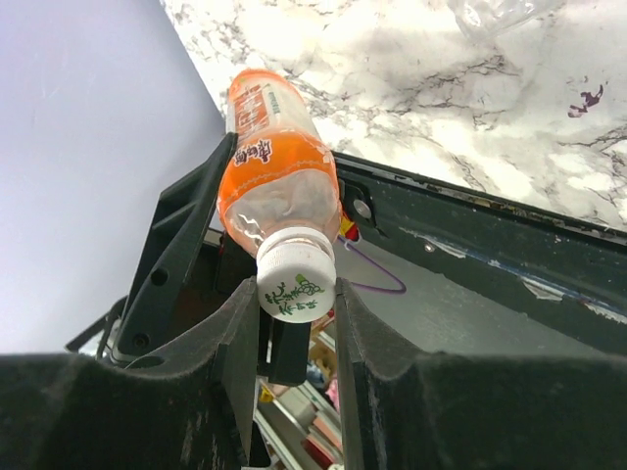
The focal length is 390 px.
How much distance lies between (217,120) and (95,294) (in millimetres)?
391

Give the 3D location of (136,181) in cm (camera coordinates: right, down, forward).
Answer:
(-31.8, -9.9, 67.6)

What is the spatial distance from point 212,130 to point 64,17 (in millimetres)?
270

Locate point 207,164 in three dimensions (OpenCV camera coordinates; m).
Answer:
(-0.058, -0.039, 0.204)

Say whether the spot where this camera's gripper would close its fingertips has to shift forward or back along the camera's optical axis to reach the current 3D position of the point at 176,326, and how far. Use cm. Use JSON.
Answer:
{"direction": "forward", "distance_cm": 6.7}

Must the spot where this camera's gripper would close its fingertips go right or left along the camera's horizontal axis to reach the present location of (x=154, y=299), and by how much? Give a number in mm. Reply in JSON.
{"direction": "left", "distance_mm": 77}

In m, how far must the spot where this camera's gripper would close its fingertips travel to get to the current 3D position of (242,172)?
0.06

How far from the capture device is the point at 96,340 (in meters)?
0.51

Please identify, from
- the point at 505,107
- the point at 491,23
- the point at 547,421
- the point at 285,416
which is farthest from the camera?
the point at 285,416

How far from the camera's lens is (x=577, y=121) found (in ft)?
0.76

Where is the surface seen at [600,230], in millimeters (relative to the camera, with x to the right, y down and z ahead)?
(201, -5, 269)

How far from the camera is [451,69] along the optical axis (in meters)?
0.27

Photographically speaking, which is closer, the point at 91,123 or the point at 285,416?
the point at 91,123

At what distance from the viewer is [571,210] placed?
0.28m

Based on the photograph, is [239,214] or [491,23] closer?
[239,214]

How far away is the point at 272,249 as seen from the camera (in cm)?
14.0

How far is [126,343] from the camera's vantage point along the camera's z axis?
0.620ft

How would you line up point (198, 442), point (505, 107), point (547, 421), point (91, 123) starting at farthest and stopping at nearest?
1. point (91, 123)
2. point (505, 107)
3. point (198, 442)
4. point (547, 421)

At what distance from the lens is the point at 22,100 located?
0.55 m

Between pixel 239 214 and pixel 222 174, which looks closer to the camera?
pixel 239 214

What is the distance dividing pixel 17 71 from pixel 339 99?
1.559 feet

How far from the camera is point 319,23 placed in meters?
0.34

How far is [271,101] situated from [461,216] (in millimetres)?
241

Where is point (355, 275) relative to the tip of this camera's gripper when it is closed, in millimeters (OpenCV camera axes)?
(76, 49, 550)

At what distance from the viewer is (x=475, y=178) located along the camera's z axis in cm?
32.7

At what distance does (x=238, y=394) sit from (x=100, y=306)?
2.427 feet

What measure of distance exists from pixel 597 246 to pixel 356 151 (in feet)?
0.82
